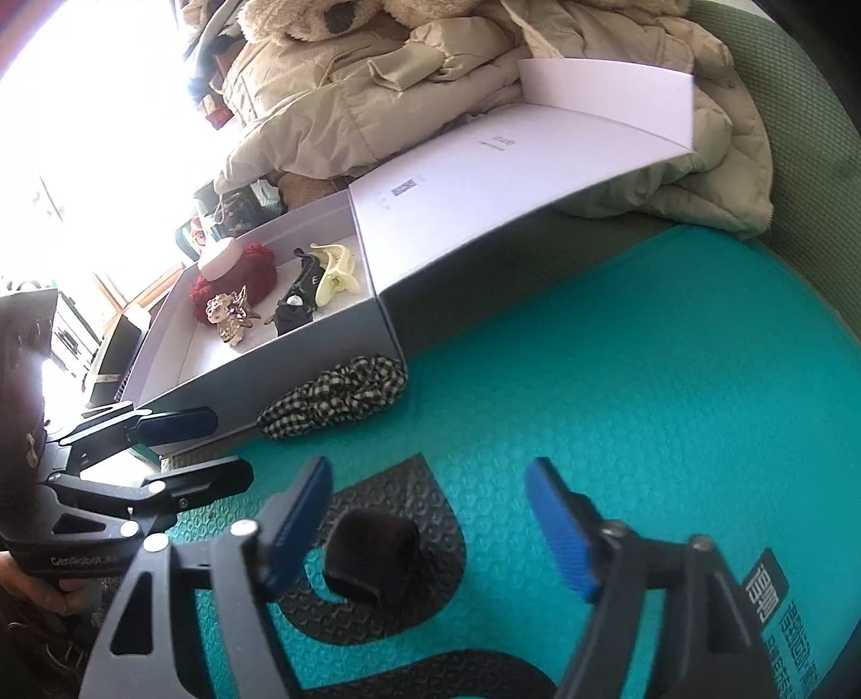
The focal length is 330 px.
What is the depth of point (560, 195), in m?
0.143
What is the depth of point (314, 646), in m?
0.111
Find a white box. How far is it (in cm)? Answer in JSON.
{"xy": [590, 122], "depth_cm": 18.6}
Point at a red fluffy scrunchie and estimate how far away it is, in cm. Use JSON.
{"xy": [255, 272], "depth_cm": 28.5}
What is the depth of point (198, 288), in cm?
27.8
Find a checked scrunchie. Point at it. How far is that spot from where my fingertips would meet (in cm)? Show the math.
Where the fingertips would meet: pixel (430, 462), depth ≈ 12.9 cm
Checked scrunchie: pixel (360, 386), depth ≈ 17.7 cm
Forward = object depth - fingertip depth = 17.7 - 12.9 = 4.8 cm
Right of the fingertips ≈ -3.8 cm
Down from the fingertips ≈ -2.8 cm
Total distance = sqrt(forward^2 + right^2 + down^2) = sqrt(4.8^2 + (-3.8)^2 + (-2.8)^2) = 6.7 cm
